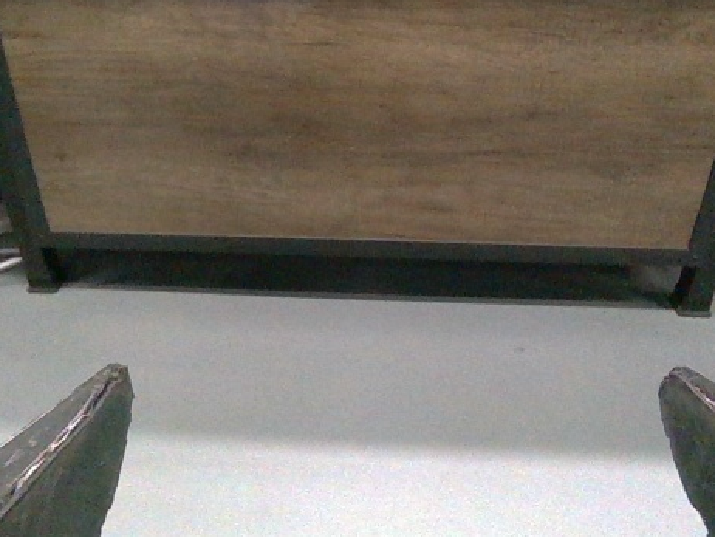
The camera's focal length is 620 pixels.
Prompt: How much distance lies between the spot at 133,133 and the wood panel located at 372,88, point to point (centimetres)? Leave out the unit.
Response: 34.1

Prompt: The spot at 503,245 and the spot at 50,513: distance (centimetres)? Leave out the unit.
Response: 89.1

Prompt: Judging from the image, how far is the spot at 257,526 from the spot at 152,143 (centimetres)? Leave out the unit.
Response: 52.7

Prompt: How far from the spot at 528,177 is the spot at 299,5 (centimetres)? Leave out the unit.
Response: 38.5

Prompt: Of the spot at 257,526 and the wood panel located at 372,88, which lies nearer to the camera?
Response: spot at 257,526

Prompt: Can you tell me which is farther away, the spot at 299,5 or the spot at 50,513?
Response: spot at 299,5

